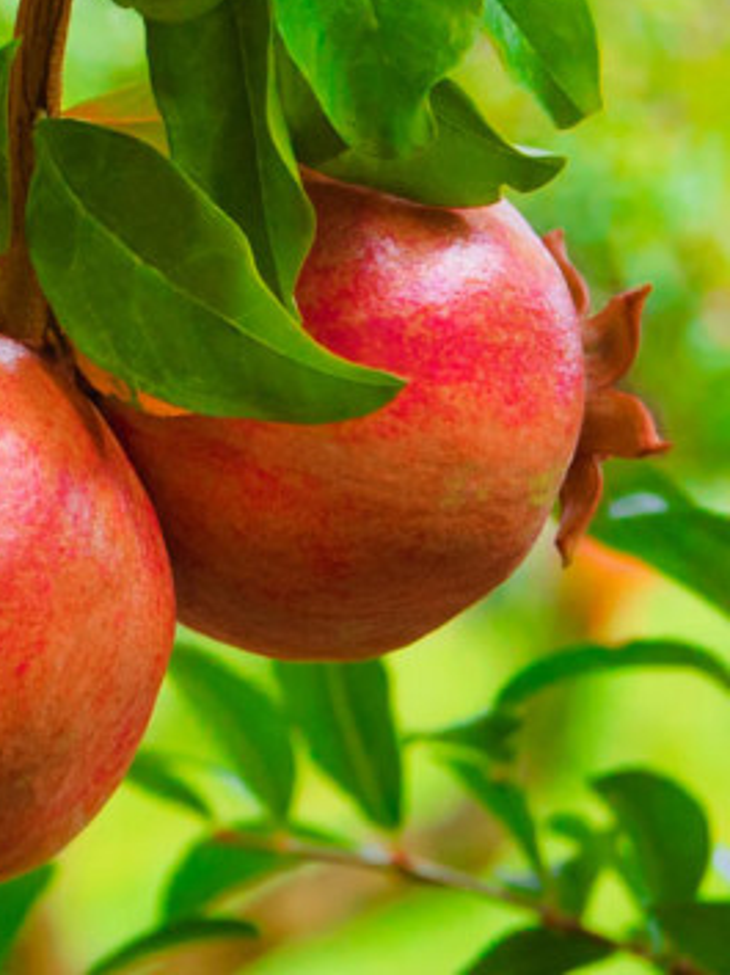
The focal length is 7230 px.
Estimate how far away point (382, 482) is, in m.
0.929
